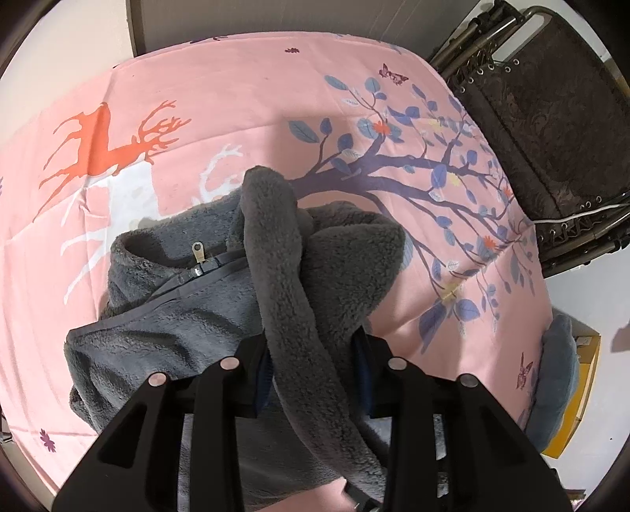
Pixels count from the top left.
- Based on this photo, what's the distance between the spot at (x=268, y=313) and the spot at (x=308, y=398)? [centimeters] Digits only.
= 3.9
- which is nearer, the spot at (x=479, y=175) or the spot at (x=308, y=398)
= spot at (x=308, y=398)
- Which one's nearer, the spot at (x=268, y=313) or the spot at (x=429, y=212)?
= spot at (x=268, y=313)
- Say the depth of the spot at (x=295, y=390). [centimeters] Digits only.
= 8.6
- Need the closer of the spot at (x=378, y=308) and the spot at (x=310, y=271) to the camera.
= spot at (x=310, y=271)
